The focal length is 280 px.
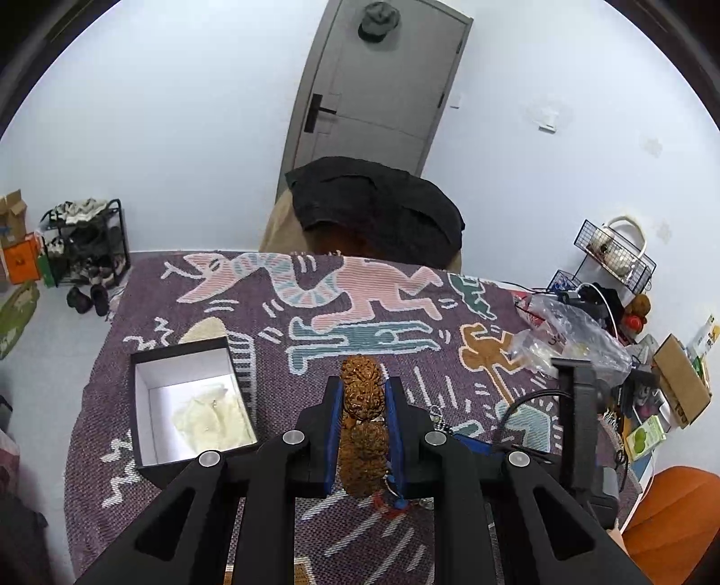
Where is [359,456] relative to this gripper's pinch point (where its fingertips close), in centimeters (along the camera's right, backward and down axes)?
(-0.1, 0.6, 3.6)

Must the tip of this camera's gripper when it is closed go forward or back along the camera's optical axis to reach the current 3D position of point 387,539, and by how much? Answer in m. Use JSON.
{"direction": "forward", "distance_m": 0.053}

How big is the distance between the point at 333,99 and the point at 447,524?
168.3cm

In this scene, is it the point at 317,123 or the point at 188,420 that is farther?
the point at 317,123

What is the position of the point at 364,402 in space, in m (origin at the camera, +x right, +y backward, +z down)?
(0.001, -0.127, 0.043)

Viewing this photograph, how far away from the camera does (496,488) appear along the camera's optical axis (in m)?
0.062

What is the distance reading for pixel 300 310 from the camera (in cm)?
39.2

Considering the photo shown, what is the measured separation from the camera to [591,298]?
22.73 inches

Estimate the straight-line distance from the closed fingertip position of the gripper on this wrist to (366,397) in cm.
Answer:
0.6

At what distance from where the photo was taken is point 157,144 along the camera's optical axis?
3.258 feet

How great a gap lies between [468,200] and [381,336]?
120.5 centimetres

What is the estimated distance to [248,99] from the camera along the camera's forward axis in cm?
104.7

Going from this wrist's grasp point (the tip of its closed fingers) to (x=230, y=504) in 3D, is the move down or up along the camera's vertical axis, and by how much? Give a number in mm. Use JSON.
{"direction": "down", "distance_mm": 23}

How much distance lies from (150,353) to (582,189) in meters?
1.220

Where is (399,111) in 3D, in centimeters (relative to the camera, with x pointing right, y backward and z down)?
(22.4, -133.1, -120.9)

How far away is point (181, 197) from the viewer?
49.97 inches

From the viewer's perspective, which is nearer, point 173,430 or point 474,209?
point 173,430

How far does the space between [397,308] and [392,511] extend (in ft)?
1.041

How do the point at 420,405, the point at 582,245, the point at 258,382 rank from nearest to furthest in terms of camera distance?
the point at 258,382, the point at 420,405, the point at 582,245

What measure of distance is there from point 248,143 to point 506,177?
1334mm

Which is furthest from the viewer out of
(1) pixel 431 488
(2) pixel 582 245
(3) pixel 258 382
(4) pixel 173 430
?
(2) pixel 582 245

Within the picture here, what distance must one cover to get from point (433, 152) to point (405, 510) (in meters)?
1.820

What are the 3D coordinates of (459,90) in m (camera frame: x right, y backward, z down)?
(0.589, -1.197, -1.345)

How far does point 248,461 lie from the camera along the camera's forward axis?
0.073 m

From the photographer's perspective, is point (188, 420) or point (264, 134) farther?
point (264, 134)

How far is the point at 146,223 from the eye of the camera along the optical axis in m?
1.264

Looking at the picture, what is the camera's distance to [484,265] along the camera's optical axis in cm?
121.3
